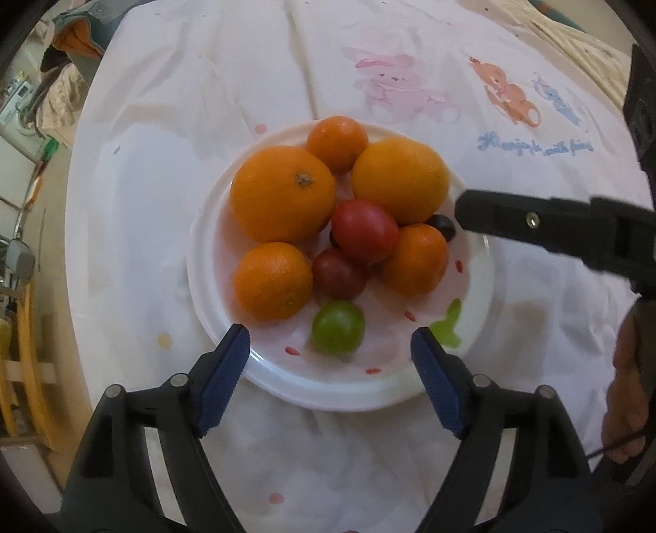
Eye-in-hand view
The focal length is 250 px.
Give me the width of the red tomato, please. ~0.037 m
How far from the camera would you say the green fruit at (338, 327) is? ~0.130 m
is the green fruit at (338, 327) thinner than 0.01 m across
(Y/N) N
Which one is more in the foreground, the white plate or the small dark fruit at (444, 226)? the white plate
